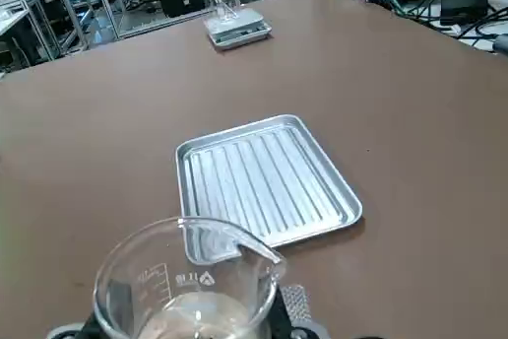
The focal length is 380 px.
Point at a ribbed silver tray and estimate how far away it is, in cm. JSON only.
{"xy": [261, 175], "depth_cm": 50.5}
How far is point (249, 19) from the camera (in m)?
1.015
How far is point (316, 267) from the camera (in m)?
0.378
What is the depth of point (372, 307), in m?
0.331
